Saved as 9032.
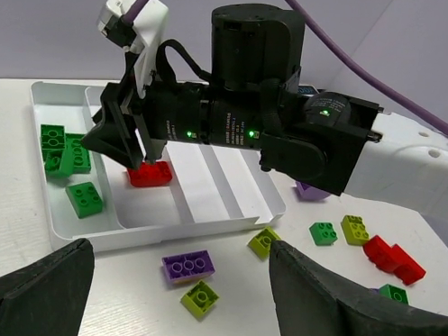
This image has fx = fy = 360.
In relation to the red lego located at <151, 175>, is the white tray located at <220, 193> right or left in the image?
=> right
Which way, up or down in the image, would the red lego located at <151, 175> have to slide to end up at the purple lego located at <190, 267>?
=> down
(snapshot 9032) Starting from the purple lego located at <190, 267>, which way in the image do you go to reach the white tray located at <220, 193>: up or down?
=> up
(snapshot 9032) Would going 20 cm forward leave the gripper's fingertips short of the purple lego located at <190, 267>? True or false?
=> false
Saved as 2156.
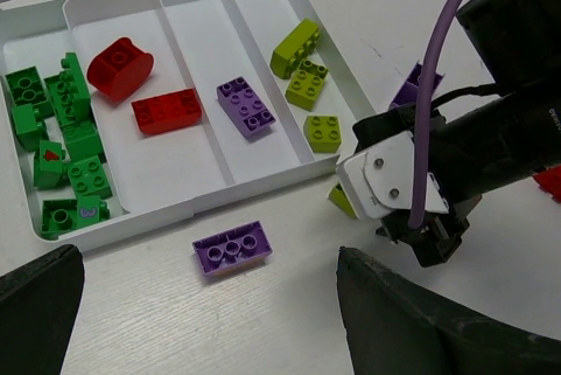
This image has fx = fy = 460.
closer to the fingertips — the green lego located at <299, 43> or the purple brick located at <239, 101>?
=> the purple brick
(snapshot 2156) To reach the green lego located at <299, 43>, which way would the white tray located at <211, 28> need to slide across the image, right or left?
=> right
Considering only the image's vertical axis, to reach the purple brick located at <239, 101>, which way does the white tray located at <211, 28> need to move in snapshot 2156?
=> down
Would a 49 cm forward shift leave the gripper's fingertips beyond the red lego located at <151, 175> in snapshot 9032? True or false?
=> true
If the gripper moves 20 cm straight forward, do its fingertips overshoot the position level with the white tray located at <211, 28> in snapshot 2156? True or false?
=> false
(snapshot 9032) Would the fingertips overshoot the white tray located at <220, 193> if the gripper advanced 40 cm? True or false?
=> true
